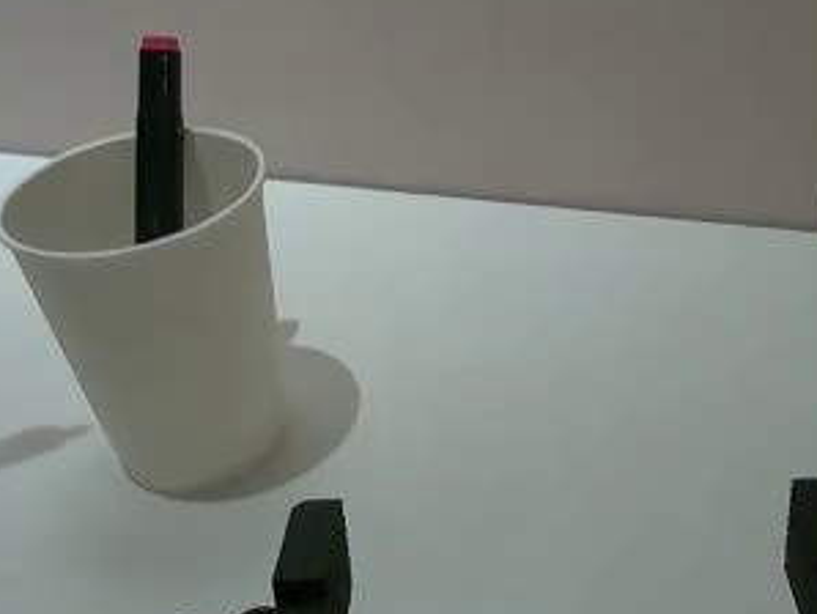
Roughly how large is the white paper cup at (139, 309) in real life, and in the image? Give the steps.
True size ≈ 13.2 cm
Edges: (125, 135), (154, 490)
Size in pixels = √((154 - 125)² + (490 - 135)²) = 356 px
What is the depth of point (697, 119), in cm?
52.1
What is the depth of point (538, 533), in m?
0.379
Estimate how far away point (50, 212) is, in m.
0.385
